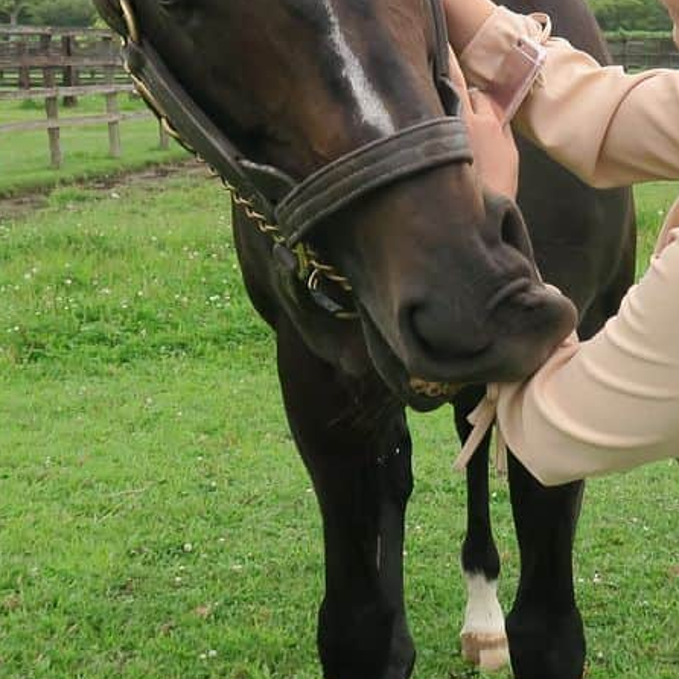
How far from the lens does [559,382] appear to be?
1.50m

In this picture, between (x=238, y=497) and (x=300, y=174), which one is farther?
(x=238, y=497)

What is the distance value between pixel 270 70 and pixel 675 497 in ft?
14.5

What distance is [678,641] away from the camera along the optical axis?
168 inches

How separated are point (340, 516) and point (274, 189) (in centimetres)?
134

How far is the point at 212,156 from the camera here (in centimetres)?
184

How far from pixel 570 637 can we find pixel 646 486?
9.78 ft

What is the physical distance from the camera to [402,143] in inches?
63.2

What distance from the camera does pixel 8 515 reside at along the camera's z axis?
18.4 ft

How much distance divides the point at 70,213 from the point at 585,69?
11250 mm

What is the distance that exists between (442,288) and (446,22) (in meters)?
0.72

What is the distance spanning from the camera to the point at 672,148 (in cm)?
197

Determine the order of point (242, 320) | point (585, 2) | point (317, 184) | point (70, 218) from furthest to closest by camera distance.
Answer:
1. point (70, 218)
2. point (242, 320)
3. point (585, 2)
4. point (317, 184)

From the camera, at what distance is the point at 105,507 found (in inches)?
224

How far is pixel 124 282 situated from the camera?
29.0ft

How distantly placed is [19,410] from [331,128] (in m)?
5.66

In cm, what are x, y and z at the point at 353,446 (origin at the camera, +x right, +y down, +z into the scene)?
(4, 23, 286)

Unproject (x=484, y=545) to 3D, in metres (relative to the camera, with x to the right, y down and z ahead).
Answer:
(0.51, 0.71, 4.47)

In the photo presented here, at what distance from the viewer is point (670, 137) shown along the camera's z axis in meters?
1.96

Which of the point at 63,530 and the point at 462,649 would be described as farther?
the point at 63,530

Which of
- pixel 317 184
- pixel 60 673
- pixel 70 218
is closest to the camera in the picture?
pixel 317 184

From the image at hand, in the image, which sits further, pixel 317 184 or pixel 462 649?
pixel 462 649

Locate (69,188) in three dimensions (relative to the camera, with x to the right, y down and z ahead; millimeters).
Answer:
(-3270, -1871, 15583)
